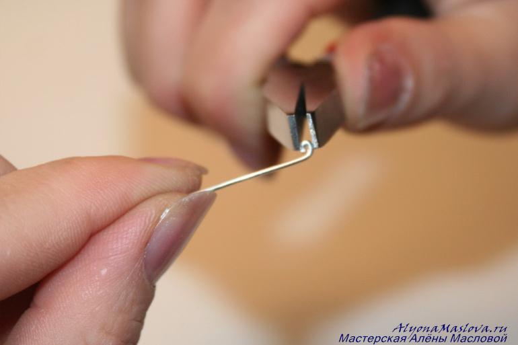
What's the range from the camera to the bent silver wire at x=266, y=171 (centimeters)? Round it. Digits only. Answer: 14
